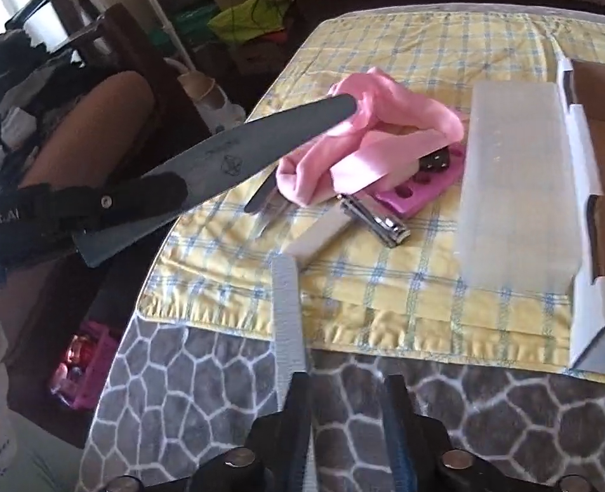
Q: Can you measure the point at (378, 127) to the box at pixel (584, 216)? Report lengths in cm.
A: ~19.0 cm
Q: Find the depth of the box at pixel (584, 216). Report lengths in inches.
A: ~6.9 in
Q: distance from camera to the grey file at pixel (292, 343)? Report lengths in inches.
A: ~9.6 in
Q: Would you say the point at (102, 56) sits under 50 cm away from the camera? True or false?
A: false
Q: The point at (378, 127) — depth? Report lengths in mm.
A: ~320 mm
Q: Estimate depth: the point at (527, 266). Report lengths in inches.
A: ~7.6 in
